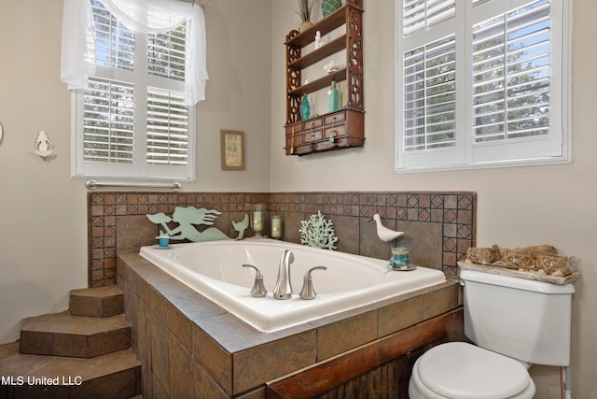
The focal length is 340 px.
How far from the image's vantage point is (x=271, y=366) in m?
1.06

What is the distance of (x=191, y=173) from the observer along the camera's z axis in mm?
3059

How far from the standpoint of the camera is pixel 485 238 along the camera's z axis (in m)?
1.80

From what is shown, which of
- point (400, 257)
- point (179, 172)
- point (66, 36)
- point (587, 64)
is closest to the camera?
point (587, 64)

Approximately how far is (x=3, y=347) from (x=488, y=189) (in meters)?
3.16

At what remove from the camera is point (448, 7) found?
78.2 inches

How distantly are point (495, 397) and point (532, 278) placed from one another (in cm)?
57

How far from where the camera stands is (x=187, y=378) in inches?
48.8

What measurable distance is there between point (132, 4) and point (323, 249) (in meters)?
2.43

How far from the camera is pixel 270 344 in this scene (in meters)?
1.06

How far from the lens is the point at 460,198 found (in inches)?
74.3

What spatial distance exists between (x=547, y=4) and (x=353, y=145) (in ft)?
4.10

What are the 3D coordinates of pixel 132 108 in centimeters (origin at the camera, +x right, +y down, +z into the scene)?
(-134, -73, 277)

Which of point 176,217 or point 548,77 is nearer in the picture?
point 548,77

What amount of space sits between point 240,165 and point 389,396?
94.9 inches

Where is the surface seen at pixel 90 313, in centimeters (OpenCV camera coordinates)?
(-145, 80, 240)

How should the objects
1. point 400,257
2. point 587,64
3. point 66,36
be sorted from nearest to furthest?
1. point 587,64
2. point 400,257
3. point 66,36

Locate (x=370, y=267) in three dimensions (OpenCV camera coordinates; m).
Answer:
(0.42, 0.40, 2.01)

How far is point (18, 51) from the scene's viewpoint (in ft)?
7.78

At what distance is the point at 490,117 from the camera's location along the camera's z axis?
5.89 ft

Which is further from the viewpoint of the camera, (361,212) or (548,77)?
(361,212)

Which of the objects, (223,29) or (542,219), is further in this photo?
(223,29)

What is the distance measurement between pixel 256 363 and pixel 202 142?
244 centimetres
